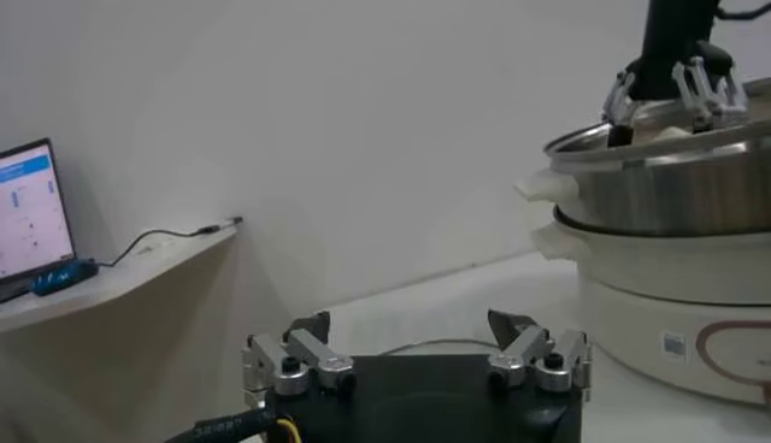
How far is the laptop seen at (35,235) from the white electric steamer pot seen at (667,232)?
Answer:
Around 38.6 inches.
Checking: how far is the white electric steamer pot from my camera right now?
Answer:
11.4 inches.
